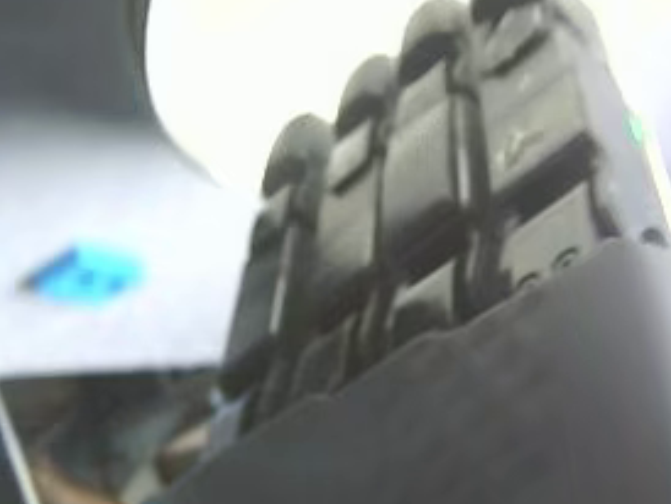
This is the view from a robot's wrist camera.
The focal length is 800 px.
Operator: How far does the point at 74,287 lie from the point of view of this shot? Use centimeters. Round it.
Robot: About 31 cm
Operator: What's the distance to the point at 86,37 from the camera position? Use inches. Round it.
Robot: About 8 in
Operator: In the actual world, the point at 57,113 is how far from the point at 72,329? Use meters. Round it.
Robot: About 0.16 m
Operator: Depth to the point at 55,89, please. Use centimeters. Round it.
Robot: About 21 cm
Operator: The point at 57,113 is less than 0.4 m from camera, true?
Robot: Yes
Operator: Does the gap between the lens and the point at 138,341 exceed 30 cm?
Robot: Yes
